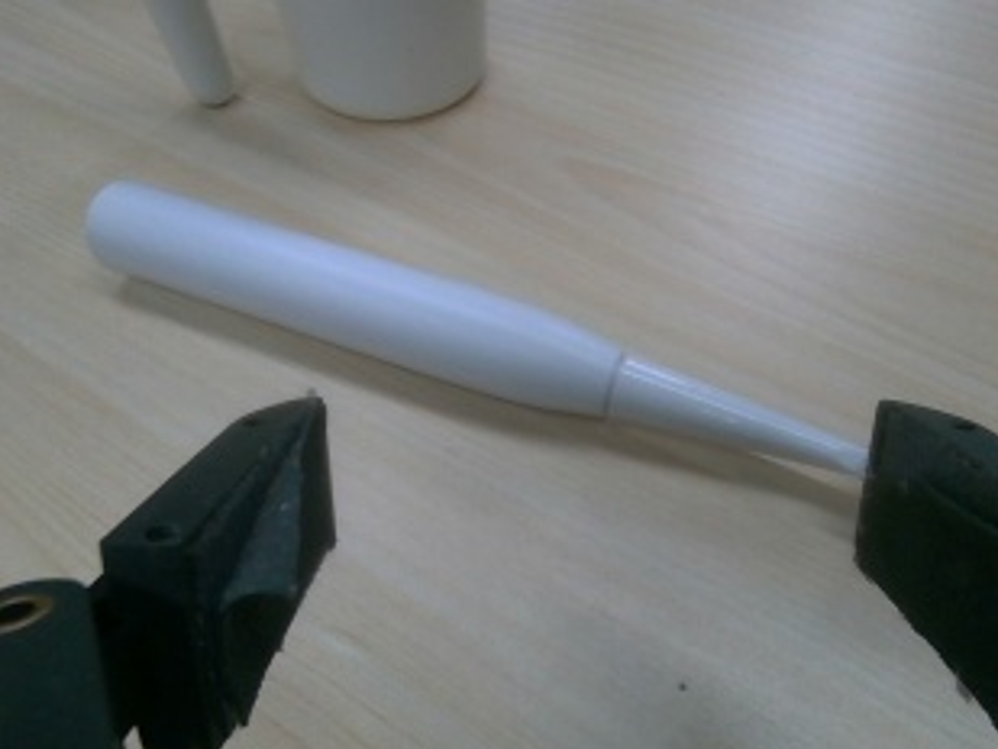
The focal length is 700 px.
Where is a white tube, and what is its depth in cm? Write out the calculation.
Pixel: (421, 321)
Endpoints: (462, 382), (490, 293)
Apparent size = √((490 - 462)² + (382 - 293)²) = 93 px
Actual size ≈ 2.3 cm
Distance from the camera = focal length × actual size / apparent size = 700 × 2.3 / 93 = 17.3 cm
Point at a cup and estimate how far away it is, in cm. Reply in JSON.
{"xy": [389, 56], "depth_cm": 22.7}
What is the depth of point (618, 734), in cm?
13.5
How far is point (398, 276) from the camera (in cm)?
17.7
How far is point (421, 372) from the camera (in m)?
0.19
